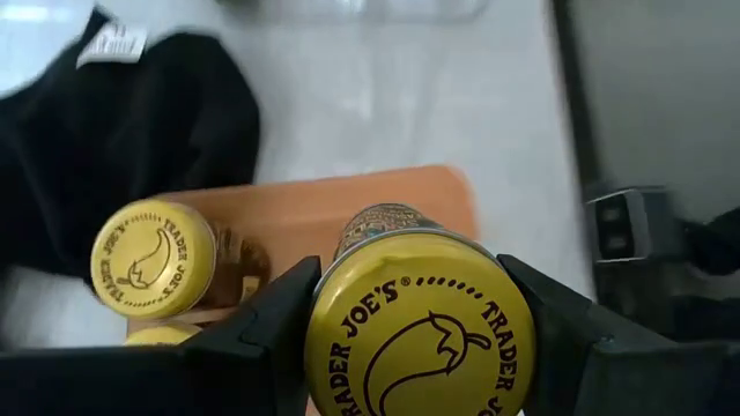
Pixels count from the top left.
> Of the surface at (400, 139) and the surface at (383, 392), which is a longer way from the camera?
The surface at (400, 139)
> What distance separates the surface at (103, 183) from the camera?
24.2 centimeters
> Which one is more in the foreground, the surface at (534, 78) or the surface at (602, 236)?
The surface at (602, 236)
